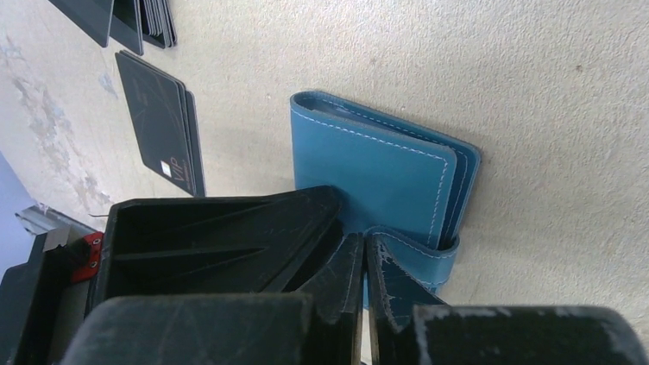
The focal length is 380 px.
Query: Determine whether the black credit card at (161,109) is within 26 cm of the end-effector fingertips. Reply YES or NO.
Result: YES
